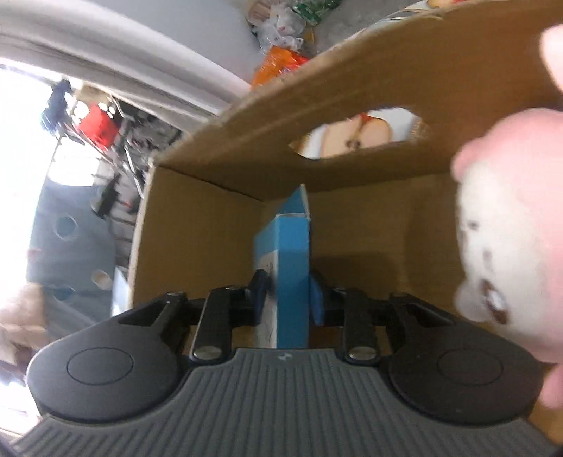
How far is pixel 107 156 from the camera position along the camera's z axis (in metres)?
1.520

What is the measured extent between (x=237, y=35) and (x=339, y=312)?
156.4cm

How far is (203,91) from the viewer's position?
1.258 m

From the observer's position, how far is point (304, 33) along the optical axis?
1220 mm

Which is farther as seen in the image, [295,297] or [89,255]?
[89,255]

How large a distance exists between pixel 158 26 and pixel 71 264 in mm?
1734

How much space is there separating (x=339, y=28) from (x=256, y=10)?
53.2 cm

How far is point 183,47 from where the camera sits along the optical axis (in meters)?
0.972

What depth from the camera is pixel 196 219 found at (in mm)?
225

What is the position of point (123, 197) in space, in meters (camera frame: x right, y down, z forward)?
(-1.237, -0.140, 1.754)

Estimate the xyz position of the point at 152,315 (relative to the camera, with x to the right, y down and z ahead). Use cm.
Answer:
(-4.3, 3.3, 7.4)

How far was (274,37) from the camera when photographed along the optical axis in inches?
47.41

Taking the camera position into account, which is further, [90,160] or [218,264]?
[90,160]

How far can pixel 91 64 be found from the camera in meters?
0.860

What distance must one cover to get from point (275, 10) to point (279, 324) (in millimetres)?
1597

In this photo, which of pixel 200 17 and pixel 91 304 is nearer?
pixel 200 17

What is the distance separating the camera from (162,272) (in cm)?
19.7

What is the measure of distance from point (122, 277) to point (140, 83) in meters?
0.952

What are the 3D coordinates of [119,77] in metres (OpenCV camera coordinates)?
(-0.821, -0.688, 0.985)

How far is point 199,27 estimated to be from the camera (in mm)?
1036

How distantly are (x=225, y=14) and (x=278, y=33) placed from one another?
13.46 inches

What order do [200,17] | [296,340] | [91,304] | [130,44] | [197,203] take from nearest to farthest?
[296,340] → [197,203] → [130,44] → [200,17] → [91,304]

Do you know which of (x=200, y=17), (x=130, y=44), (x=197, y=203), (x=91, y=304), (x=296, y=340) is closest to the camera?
(x=296, y=340)
